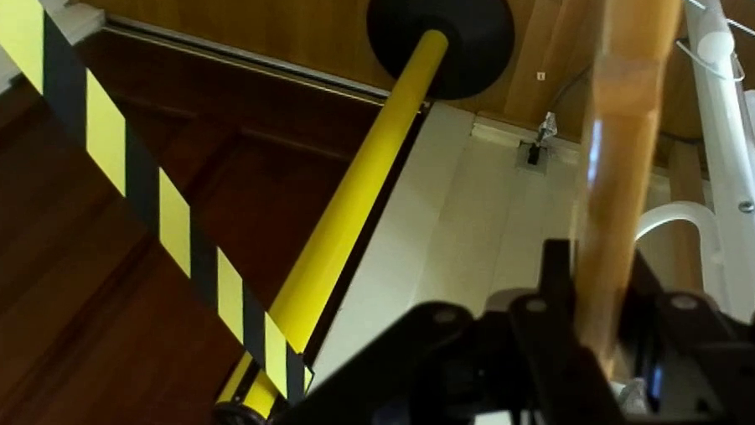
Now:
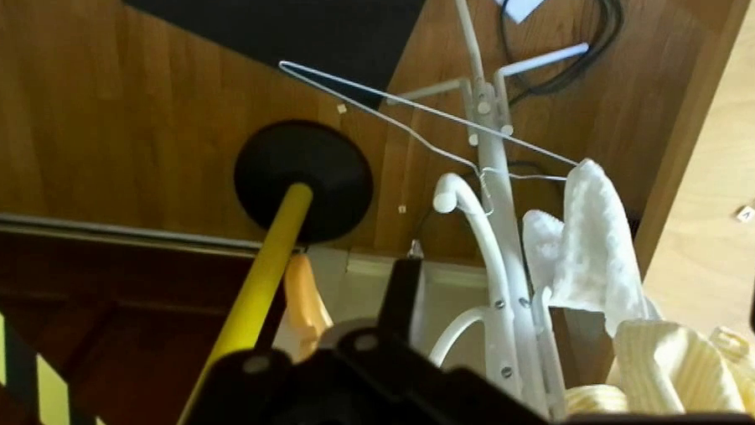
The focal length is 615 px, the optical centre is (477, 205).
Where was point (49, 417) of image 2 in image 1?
[168, 240]
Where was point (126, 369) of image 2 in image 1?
[246, 198]
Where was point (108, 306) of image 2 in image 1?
[232, 132]
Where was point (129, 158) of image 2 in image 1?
out of view
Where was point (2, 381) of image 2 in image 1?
[121, 192]
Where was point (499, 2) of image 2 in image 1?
out of view
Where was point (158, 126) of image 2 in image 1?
out of view
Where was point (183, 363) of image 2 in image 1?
[300, 202]
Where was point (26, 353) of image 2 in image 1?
[149, 165]
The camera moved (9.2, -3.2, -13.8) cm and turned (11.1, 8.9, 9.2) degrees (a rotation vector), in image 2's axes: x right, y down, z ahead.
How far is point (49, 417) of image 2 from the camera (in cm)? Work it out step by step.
Match in image 1: (168, 240)
Lens distortion: small
Corrected for the turn = (168, 240) rotated by (-11.1, -8.9, -9.2) degrees = (43, 437)
Parallax in y = 437 - 417 = 20 px
Pixels from centre = 437 - 205 = 232 px
Depth = (focal length * move down - pixels from centre * move ahead) / parallax = (615 * (-3.2) - 232 * (-13.8)) / 20 = (-1968 - (-3201.6)) / 20 = 1233.6 / 20 = 61.7 cm
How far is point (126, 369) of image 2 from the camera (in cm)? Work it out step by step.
Match in image 1: (246, 198)
Lens distortion: small
Corrected for the turn = (246, 198) rotated by (-11.1, -8.9, -9.2) degrees = (134, 372)
Parallax in x = 134 - 126 = 8 px, too small to triangulate
Depth by eye ~ 130.8 cm
